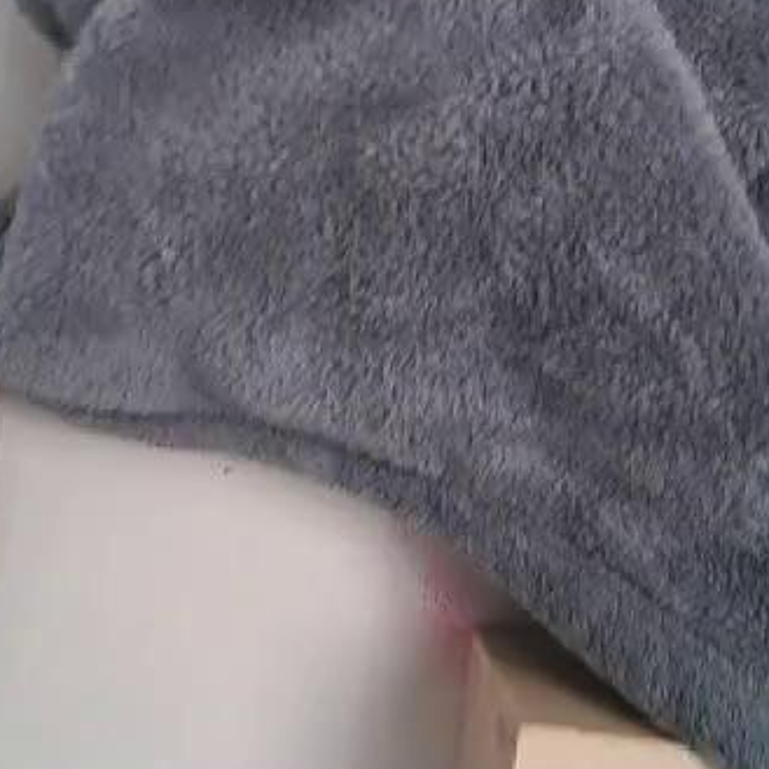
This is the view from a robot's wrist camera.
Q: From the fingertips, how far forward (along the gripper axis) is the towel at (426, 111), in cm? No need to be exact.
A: Close to 13 centimeters.
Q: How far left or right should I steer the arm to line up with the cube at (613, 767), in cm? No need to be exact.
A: About 5 centimeters right, I think.
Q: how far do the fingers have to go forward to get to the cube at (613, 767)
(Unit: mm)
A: Around 86 millimeters to go.
